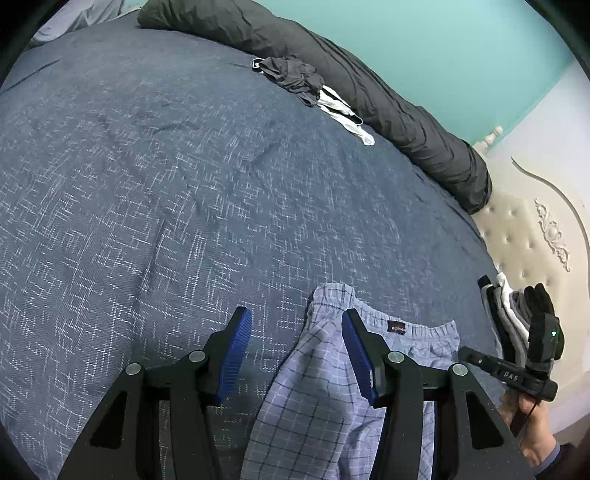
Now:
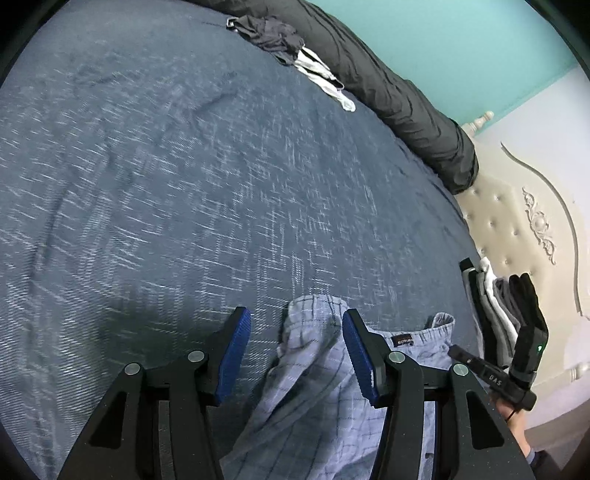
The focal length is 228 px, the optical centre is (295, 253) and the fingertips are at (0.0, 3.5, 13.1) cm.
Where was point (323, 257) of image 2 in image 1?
[361, 281]
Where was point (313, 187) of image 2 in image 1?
[350, 224]
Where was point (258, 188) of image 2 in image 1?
[311, 228]
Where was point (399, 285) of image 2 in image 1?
[422, 302]
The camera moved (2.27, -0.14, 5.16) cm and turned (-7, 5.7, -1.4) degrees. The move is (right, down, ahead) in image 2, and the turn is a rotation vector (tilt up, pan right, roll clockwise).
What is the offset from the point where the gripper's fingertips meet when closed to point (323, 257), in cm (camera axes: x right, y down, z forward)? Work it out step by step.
Match in image 1: (361, 281)
Lens distortion: too large to triangulate
Depth by eye ≈ 18.8 cm
Right of the camera = (x − centre x) × depth ÷ focal length = (323 − 295) × 18.8 ÷ 228 = 2.3 cm
Down from the camera = (y − centre y) × depth ÷ focal length = (257 − 253) × 18.8 ÷ 228 = 0.3 cm
Offset = (right, down, depth) − fingertips = (2.3, 0.3, 18.8) − (0.0, 3.5, 13.1) = (2.3, -3.2, 5.7) cm
Would closing now pinch that exact spot? no
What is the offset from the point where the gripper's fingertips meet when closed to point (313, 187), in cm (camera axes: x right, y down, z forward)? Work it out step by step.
Match in image 1: (350, 224)
Lens distortion: too large to triangulate
Depth by eye ≈ 22.2 cm
Right of the camera ≈ 1.8 cm
Down from the camera ≈ -6.6 cm
Offset = (right, down, depth) − fingertips = (1.8, -6.6, 22.2) − (0.0, 3.5, 13.1) = (1.8, -10.1, 9.1) cm
Would closing now pinch that exact spot? no
